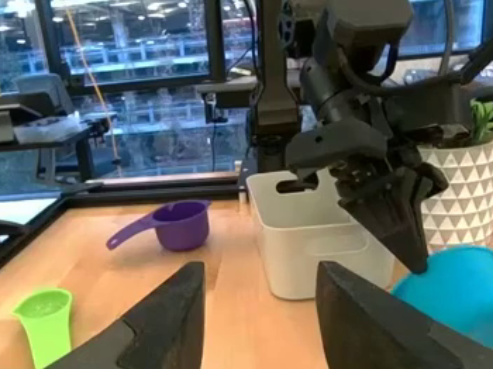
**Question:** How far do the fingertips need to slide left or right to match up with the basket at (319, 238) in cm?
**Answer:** 8.5 right

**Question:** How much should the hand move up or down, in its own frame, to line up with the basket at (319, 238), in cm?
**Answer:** 12.6 down

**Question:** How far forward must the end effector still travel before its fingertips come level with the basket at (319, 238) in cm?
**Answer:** 29.5

